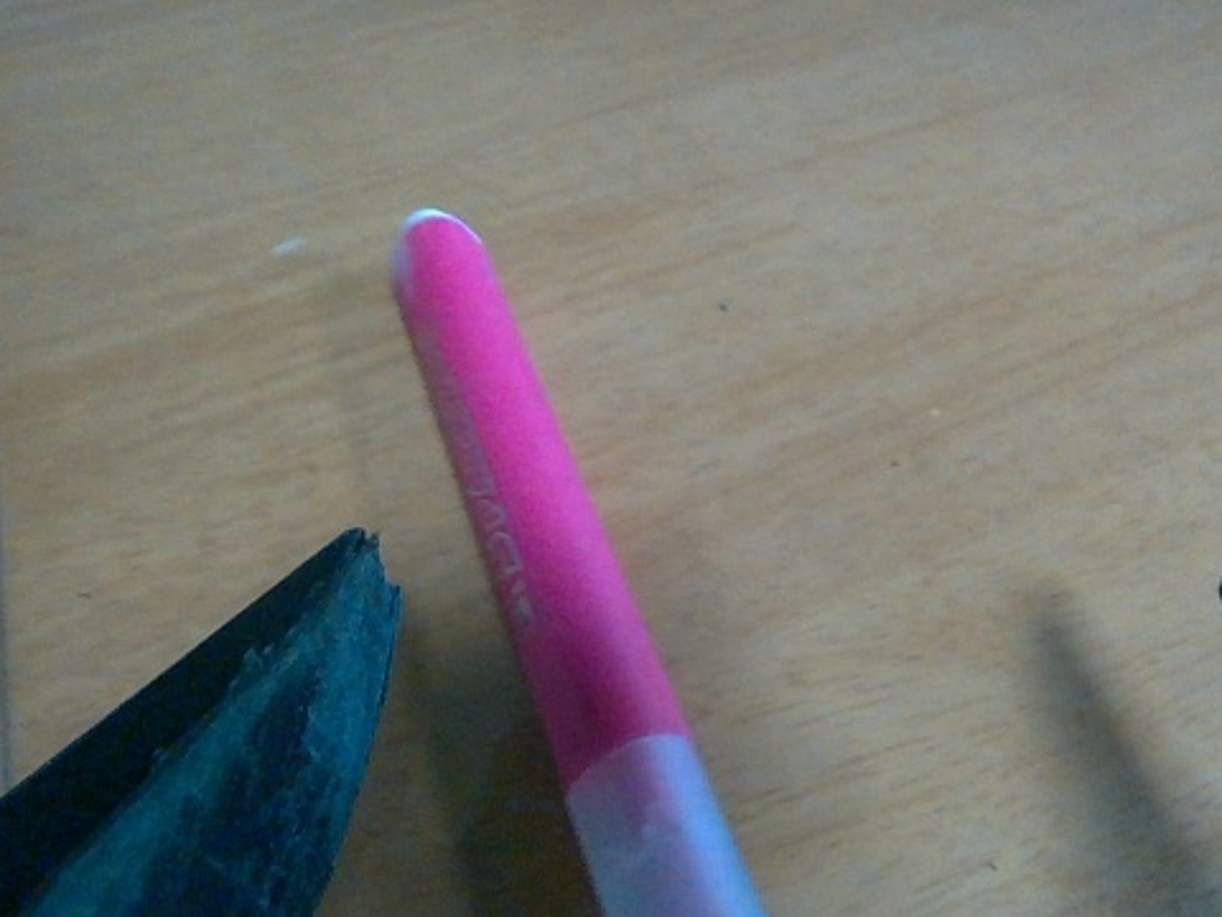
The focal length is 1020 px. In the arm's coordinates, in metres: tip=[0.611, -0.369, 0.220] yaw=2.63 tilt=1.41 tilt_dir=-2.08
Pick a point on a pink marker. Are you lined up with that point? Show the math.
Pink marker: at (523, 538)
Where the gripper would land if lowered vertically: (781, 720)
Error right in the image ≈ -0.031 m
Error up in the image ≈ 0.016 m
Image right, in the arm's axes = (cos(yaw), sin(yaw)) = (cos(2.63), sin(2.63)) = (-0.872, 0.490)
Image up, in the arm's axes = (-sin(yaw), cos(yaw)) = (-0.490, -0.872)
Move = error right × image right + error up × image up = -0.031 × (-0.872, 0.490) + 0.016 × (-0.490, -0.872) = (0.019, -0.029) m
Goal = tip + move = (0.611, -0.369) + (0.019, -0.029) = (0.630, -0.398) m
Length of the move = √(0.019² + (-0.029)²) = 0.035 m
Lined up (within 0.02 m)? 0.035 ≥ 0.02, so no
